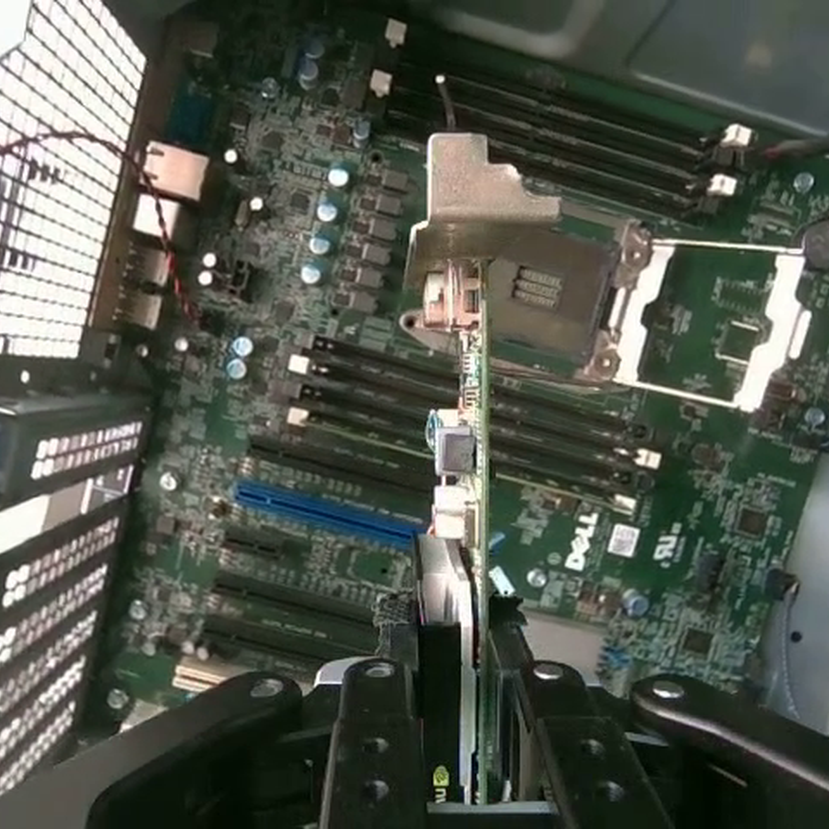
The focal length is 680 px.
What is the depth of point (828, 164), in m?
0.290
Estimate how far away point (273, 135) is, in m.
0.281
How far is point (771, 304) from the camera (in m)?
0.247
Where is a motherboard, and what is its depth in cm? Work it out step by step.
Pixel: (657, 427)
Edges: (139, 343), (814, 473)
Apparent span = sqrt((814 - 139)^2 + (473 - 343)^2) = 687 px
True span: about 29.8 cm
Distance from the camera = focal length * true span / apparent span = 680 * 29.8 / 687 = 29.5 cm
